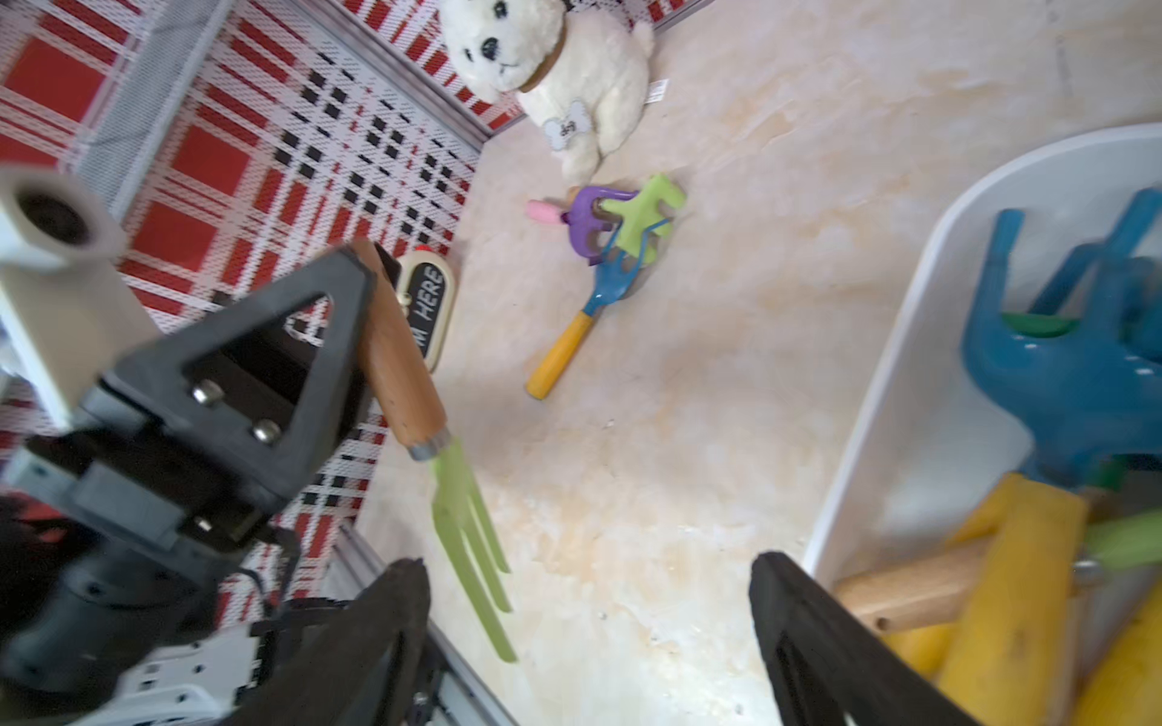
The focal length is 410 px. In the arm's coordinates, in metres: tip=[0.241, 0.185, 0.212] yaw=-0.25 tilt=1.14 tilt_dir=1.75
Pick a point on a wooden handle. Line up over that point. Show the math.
Wooden handle: at (542, 379)
Spot straight below the gripper: (828, 599)
Error right in the picture ~ -0.222 m
Error up in the picture ~ 0.189 m
Picture right, in the arm's axes = (cos(yaw), sin(yaw)) = (cos(-0.25), sin(-0.25)) = (0.969, -0.247)
Picture up, in the arm's axes = (-sin(yaw), cos(yaw)) = (0.247, 0.969)
Move = error right * picture right + error up * picture up = -0.222 * (0.969, -0.247) + 0.189 * (0.247, 0.969) = (-0.168, 0.238) m
Goal = tip + move = (0.241, 0.185) + (-0.168, 0.238) = (0.073, 0.423) m
Distance to move = sqrt((-0.168)**2 + 0.238**2) = 0.291 m
Lined up before moving (within 0.02 m)? 0.291 >= 0.02, so no
